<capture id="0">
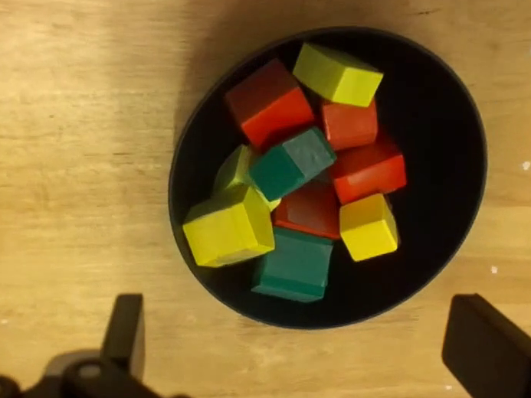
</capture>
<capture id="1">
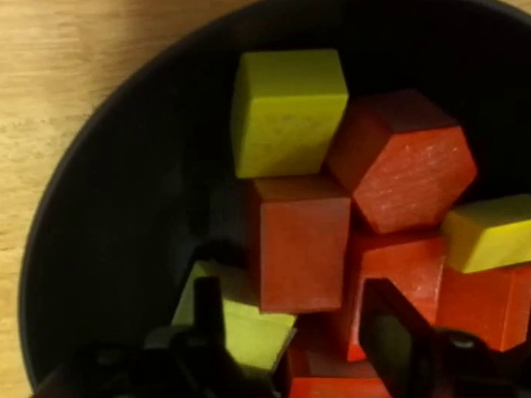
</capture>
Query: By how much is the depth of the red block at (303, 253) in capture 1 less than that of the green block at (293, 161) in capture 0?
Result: 135 millimetres
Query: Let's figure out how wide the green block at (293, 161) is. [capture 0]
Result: 26 millimetres
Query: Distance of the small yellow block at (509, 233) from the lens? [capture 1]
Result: 166 millimetres
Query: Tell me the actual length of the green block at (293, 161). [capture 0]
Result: 46 millimetres
